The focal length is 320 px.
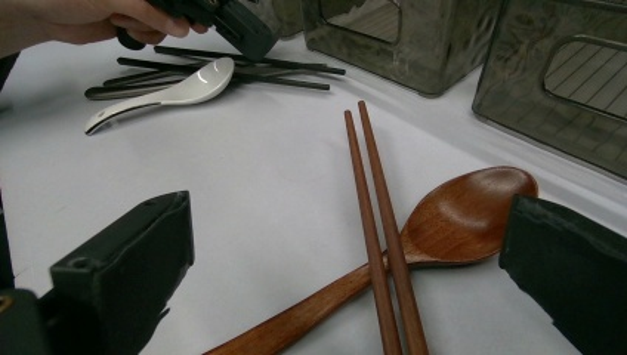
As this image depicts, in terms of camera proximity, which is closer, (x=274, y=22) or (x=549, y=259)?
(x=549, y=259)

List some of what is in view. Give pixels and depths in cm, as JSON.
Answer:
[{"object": "white ceramic spoon", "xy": [178, 89], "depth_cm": 26.7}, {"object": "wooden spoon", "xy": [465, 215], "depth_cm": 14.7}]

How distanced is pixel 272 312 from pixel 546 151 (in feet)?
0.569

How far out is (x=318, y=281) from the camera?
0.489 ft

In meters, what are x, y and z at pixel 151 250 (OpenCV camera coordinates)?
(-0.035, 0.016, 0.070)

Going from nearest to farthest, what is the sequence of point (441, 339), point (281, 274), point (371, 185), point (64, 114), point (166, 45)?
point (441, 339), point (281, 274), point (371, 185), point (64, 114), point (166, 45)

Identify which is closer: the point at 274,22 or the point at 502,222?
the point at 502,222

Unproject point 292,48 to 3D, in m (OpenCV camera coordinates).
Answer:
(-0.021, -0.129, 0.321)

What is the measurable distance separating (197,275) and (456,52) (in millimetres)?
211

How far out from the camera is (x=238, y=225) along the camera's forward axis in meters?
0.178

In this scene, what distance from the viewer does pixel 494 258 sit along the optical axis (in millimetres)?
145

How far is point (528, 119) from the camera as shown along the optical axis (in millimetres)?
183

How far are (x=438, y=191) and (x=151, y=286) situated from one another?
13.3cm

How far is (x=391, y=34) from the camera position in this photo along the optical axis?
30.8cm

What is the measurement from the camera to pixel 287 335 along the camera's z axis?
0.422 feet

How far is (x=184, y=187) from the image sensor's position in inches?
8.10

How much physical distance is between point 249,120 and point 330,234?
0.401ft

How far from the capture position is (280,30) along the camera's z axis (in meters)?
0.328
